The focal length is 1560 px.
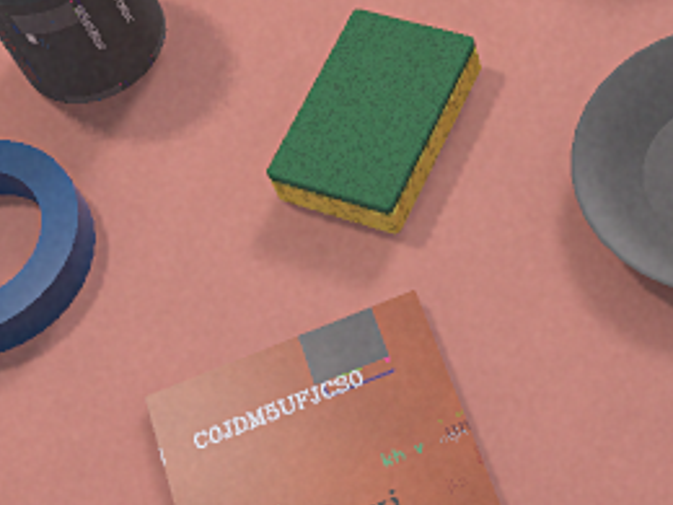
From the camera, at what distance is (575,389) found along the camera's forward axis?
0.703 metres

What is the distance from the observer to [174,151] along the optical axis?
2.699 ft

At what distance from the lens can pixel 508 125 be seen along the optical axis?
783 millimetres

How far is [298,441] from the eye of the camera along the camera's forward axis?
0.713 m

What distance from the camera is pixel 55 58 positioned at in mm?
811
